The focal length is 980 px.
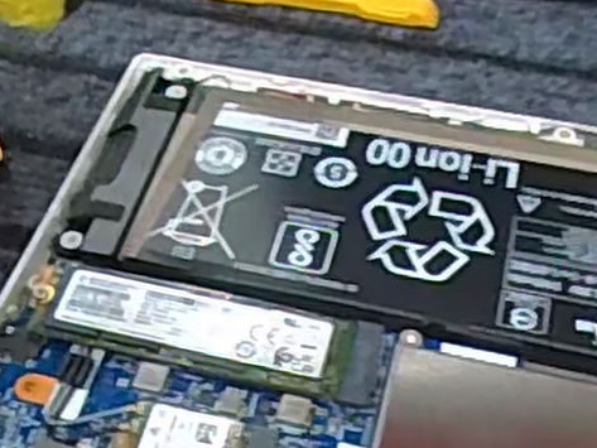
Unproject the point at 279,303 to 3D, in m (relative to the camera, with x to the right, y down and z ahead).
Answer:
(-0.005, 0.019, 0.234)

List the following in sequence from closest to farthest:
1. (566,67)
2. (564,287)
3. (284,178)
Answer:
1. (564,287)
2. (284,178)
3. (566,67)

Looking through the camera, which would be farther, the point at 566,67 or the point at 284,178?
the point at 566,67

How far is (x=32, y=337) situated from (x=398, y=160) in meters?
0.104

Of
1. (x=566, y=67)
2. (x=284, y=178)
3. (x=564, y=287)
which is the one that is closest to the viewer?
(x=564, y=287)

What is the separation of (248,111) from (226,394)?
88 mm

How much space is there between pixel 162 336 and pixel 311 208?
0.052 m

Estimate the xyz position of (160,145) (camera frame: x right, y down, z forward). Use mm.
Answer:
(-37, -21, 267)

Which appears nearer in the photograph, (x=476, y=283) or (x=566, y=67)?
(x=476, y=283)

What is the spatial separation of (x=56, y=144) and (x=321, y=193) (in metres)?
0.093

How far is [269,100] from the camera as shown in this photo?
11.05 inches

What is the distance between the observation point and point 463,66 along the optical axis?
315 millimetres

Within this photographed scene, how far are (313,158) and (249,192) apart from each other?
21mm

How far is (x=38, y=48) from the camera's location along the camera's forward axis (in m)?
0.323

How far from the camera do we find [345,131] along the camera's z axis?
268mm

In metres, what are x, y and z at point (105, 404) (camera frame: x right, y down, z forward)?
(-0.044, 0.041, 0.221)

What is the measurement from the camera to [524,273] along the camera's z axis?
0.237m

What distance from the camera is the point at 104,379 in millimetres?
225

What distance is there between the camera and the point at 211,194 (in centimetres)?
25.4

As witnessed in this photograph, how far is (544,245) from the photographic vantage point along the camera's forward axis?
9.55 inches

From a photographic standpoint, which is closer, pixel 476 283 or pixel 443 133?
pixel 476 283

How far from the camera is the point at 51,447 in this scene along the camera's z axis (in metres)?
0.213

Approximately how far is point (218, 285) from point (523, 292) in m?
0.073
